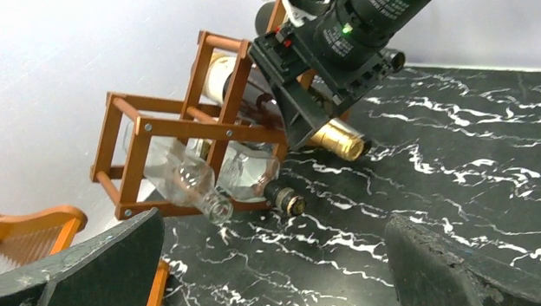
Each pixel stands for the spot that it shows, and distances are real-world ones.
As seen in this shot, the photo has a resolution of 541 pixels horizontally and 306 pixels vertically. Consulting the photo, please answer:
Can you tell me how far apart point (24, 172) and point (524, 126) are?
2.418 ft

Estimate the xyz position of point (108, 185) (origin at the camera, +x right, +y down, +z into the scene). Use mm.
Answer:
(-207, 43, 480)

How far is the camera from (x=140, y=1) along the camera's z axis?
2.220ft

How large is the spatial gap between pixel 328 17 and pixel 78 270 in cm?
29.9

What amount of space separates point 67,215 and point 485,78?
0.653m

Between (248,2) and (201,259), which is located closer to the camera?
(201,259)

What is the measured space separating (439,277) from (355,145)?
12.51 inches

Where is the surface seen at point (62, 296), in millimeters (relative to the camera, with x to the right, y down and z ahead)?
(-47, 32, 83)

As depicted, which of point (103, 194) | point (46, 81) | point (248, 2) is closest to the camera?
point (46, 81)

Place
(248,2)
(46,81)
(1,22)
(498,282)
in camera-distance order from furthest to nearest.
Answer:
(248,2)
(46,81)
(1,22)
(498,282)

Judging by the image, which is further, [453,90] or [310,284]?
[453,90]

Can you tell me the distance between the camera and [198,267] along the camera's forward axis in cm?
53.5

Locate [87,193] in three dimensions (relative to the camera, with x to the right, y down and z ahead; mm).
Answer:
(-317, 71, 652)

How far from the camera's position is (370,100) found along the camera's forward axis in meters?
0.681

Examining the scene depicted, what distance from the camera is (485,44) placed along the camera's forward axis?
0.663m

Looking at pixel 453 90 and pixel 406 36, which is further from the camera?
pixel 406 36

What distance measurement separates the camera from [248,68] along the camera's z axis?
1.537 feet

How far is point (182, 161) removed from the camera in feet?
1.477

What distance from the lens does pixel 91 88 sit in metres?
0.634

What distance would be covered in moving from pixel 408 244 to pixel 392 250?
2.1 centimetres

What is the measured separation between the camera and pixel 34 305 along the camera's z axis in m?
0.074

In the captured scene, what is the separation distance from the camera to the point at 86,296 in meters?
0.092

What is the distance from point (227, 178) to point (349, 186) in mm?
179
